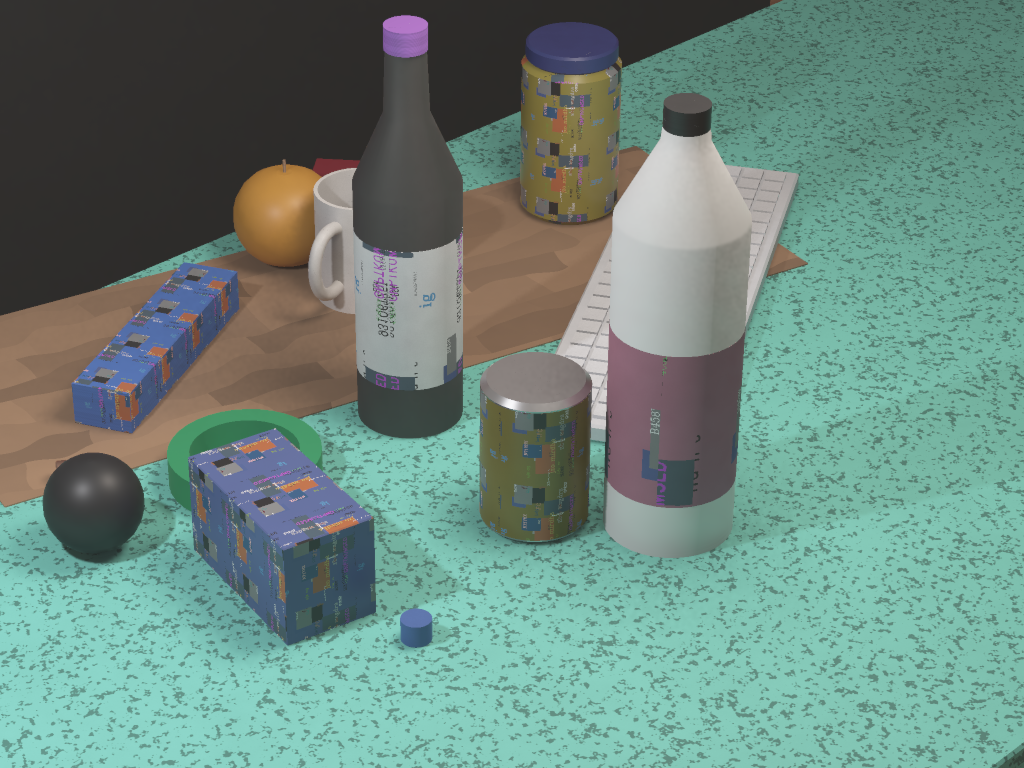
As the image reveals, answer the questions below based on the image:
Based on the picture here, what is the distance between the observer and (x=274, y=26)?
250.6cm

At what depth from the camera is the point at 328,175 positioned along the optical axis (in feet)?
6.574

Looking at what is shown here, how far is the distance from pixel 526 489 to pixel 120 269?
0.875 metres

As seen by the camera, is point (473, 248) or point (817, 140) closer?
point (473, 248)

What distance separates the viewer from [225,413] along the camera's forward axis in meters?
1.831

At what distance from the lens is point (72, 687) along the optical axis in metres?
1.605

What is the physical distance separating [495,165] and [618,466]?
57.2 cm

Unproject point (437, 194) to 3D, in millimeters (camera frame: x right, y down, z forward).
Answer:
(-50, -128, 1759)

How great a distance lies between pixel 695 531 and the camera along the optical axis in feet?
5.648

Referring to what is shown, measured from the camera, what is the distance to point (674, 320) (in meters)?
1.635

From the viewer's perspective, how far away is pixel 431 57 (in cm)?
268.2

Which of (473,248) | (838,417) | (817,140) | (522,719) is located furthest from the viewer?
(817,140)

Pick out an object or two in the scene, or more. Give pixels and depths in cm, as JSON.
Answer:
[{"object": "cap", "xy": [416, 628], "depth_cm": 163.4}, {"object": "can", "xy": [535, 447], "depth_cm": 169.7}]

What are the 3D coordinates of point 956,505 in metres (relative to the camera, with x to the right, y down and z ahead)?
(0.305, 0.083, 1.786)

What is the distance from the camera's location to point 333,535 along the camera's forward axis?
1.622 meters

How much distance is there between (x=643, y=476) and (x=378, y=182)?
0.270m

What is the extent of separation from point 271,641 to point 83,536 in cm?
14.9
